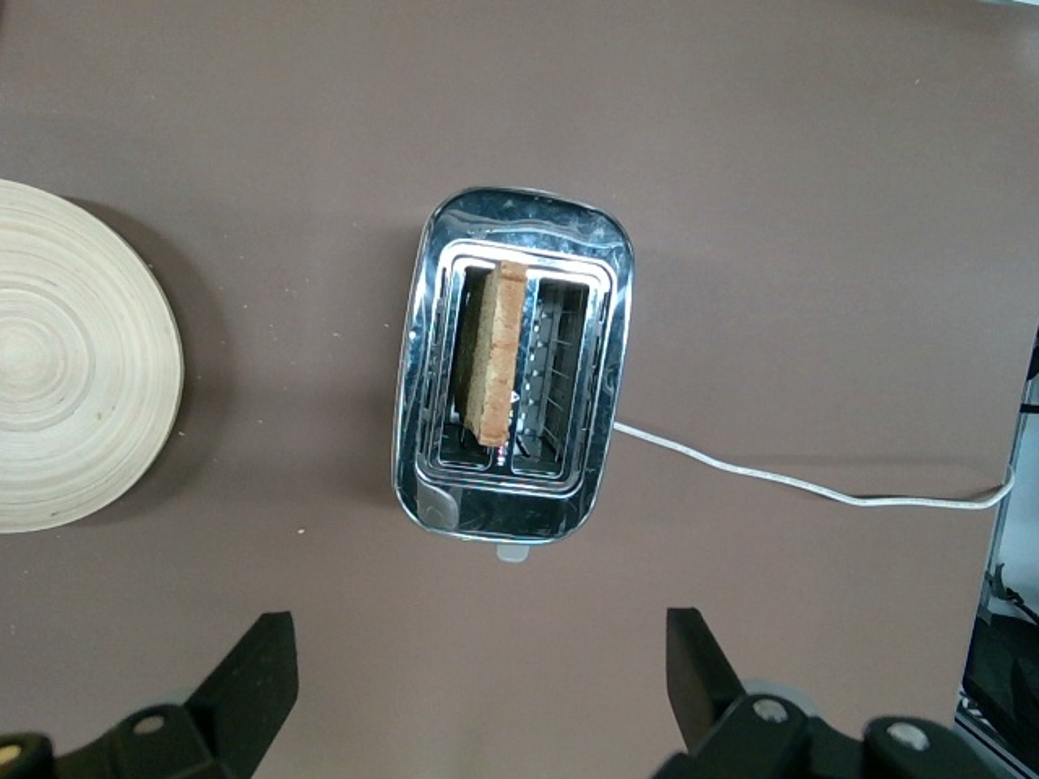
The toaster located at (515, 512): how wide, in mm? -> Around 152 millimetres, I'd say.
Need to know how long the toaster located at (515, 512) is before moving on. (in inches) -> It comes to about 9.7 inches.
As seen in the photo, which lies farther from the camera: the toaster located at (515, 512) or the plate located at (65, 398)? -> The plate is more distant.
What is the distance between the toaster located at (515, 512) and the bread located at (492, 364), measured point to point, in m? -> roughly 0.118 metres
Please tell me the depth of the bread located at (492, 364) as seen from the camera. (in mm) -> Roughly 392 millimetres from the viewpoint.
